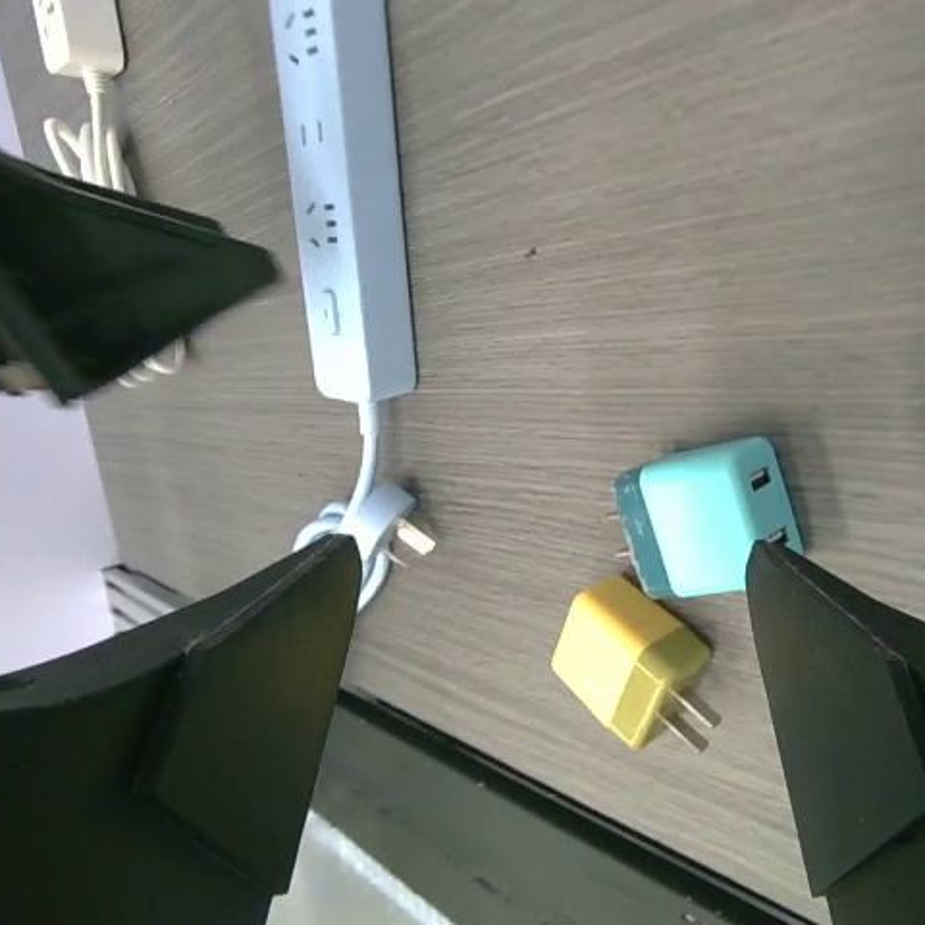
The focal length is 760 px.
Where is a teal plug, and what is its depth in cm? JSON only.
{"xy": [696, 509], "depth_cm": 21.2}
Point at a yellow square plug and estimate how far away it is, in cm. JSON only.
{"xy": [627, 656], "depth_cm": 24.5}
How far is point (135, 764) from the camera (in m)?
0.072
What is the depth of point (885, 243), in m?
0.187
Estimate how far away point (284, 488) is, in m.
0.451
